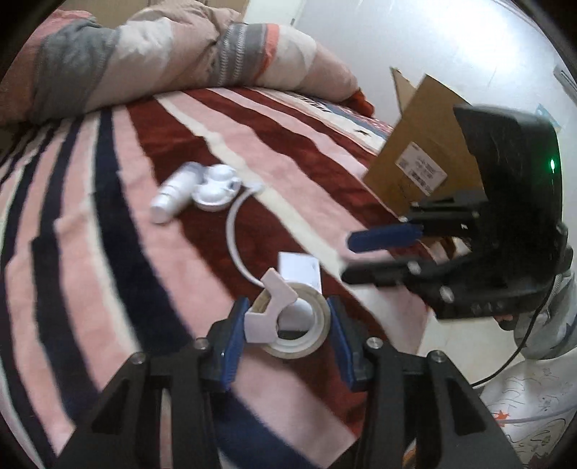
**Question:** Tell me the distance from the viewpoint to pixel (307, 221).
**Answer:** 19.8 cm

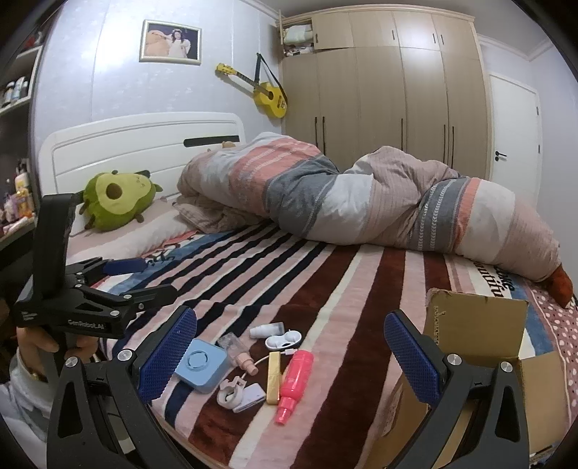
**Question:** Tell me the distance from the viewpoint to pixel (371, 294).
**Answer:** 45.7 cm

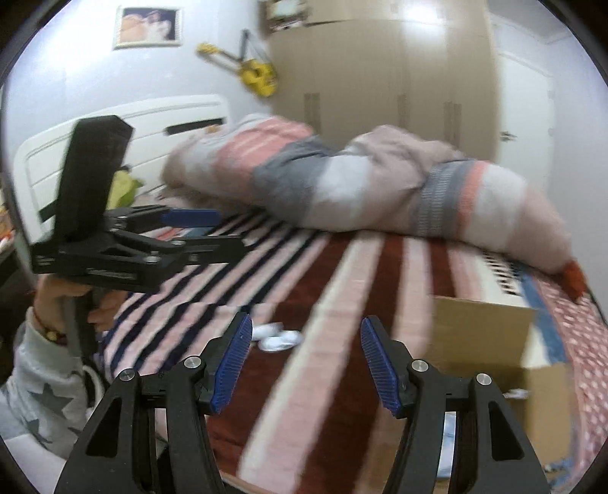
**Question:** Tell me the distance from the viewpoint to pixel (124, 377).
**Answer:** 6.0 cm

